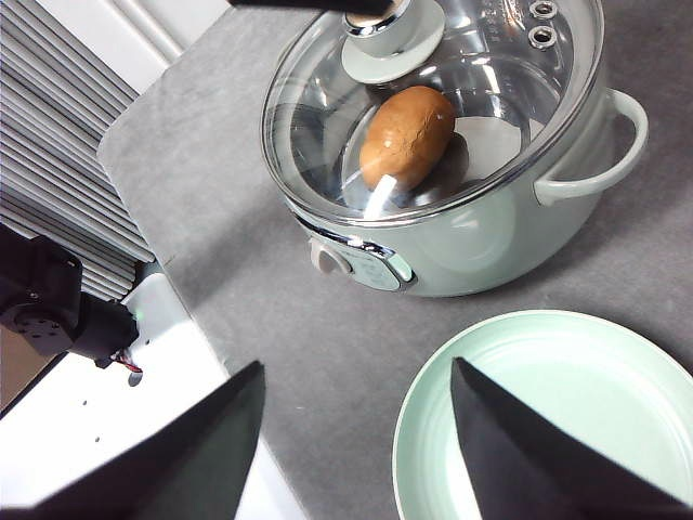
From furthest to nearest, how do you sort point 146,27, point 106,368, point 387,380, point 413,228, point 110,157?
point 146,27
point 110,157
point 106,368
point 387,380
point 413,228

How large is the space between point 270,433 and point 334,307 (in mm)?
121

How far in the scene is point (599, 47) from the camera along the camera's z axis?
27.7cm

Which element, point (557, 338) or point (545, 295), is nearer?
point (557, 338)

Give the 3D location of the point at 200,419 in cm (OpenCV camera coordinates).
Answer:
(-2.9, 3.0, 9.2)

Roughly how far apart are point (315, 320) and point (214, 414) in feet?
1.172

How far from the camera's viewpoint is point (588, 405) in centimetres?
32.3

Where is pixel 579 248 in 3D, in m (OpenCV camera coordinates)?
(0.170, -0.008, 0.375)

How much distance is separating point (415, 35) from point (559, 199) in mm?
130

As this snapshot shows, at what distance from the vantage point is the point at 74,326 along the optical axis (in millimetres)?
473

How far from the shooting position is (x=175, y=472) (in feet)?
0.246

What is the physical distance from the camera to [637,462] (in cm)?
29.8

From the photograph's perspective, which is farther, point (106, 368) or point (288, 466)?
point (106, 368)

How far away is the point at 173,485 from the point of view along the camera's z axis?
73 millimetres

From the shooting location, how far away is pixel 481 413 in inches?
3.88

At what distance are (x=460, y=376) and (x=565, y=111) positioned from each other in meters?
0.212

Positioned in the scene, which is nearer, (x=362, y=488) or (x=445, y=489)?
(x=445, y=489)

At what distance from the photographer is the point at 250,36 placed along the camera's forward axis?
699 millimetres

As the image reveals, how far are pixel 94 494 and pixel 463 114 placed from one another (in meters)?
0.435

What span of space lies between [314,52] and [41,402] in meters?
0.492

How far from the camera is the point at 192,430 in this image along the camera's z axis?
0.088 metres

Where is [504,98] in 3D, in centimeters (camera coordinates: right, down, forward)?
(12.3, -13.4, 41.0)

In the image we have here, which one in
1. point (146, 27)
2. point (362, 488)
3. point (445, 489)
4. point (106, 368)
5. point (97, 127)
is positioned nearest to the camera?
point (445, 489)
